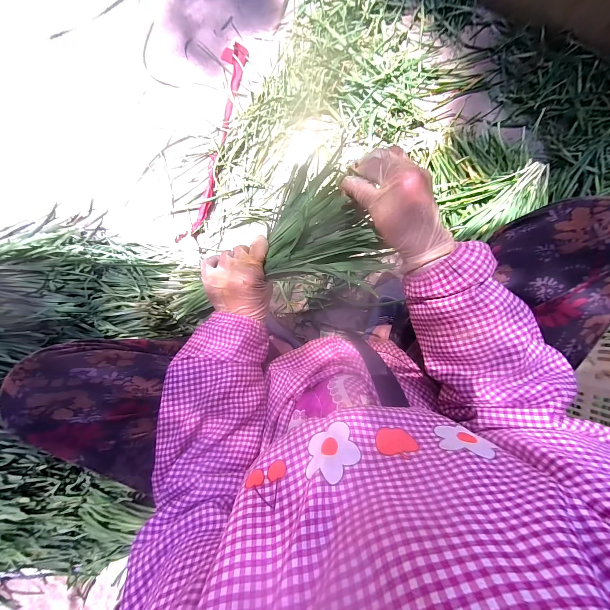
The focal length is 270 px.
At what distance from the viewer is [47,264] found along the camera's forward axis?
55.2cm

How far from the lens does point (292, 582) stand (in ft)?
0.454

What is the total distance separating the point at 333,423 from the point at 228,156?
2.263 ft

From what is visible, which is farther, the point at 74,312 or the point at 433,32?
the point at 433,32

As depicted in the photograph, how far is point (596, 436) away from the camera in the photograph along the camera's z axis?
0.787ft

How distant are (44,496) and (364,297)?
75.9 cm

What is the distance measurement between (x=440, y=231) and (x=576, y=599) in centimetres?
23.8

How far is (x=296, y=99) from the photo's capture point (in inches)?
26.53

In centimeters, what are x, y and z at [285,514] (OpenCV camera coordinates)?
(-1.3, 14.0, 18.1)

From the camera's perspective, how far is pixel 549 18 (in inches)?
23.96

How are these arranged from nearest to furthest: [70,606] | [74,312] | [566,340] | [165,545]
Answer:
1. [165,545]
2. [566,340]
3. [74,312]
4. [70,606]

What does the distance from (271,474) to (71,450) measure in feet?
0.801

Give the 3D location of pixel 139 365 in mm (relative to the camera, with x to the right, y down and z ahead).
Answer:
(-202, 74, 329)

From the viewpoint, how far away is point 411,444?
0.212 meters

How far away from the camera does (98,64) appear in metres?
0.710

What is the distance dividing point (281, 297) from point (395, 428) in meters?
0.464

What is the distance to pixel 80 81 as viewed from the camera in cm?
70.7

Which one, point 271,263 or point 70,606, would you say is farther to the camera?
point 70,606

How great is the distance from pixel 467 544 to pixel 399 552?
0.031 meters

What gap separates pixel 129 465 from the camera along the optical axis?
0.311m

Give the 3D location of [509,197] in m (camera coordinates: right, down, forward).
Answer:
(0.427, -0.225, 0.564)

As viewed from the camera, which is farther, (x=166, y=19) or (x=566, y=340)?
(x=166, y=19)

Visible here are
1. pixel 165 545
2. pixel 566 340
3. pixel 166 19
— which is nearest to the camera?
pixel 165 545
